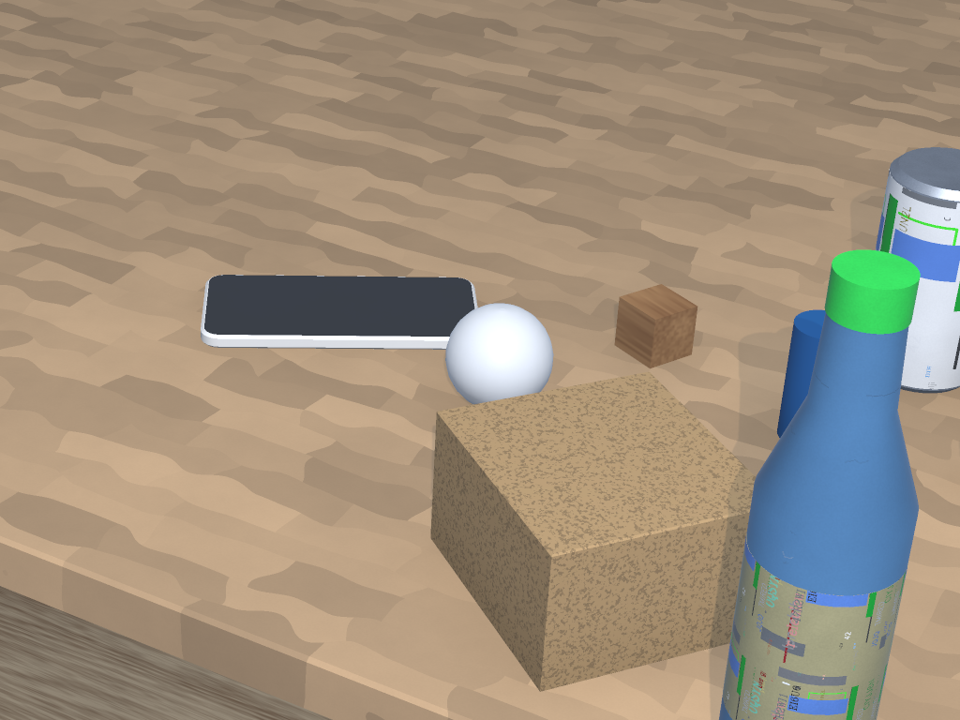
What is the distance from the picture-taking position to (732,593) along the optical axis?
2.662 feet

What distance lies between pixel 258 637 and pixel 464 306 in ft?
1.025

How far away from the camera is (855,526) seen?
657 millimetres

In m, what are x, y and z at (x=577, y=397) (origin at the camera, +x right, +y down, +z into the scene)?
(0.045, 0.018, 0.865)

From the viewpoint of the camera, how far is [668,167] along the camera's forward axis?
1.281 m

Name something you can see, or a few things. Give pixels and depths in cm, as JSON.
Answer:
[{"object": "block", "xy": [655, 325], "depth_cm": 102.4}, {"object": "ball", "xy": [499, 353], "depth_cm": 95.3}]

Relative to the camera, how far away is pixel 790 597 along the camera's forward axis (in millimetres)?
675

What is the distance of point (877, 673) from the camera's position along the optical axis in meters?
0.698

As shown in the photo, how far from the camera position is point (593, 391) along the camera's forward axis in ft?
2.857

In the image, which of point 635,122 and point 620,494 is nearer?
point 620,494

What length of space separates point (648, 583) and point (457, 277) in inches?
14.06

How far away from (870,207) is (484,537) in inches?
20.66

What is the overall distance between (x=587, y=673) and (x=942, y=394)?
0.333 meters

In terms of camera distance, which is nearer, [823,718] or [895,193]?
[823,718]

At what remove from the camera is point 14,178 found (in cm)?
121.0

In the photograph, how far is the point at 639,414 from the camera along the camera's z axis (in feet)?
2.804

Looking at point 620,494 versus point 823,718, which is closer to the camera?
point 823,718

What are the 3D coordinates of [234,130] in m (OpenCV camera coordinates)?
(-0.170, -0.159, 1.297)
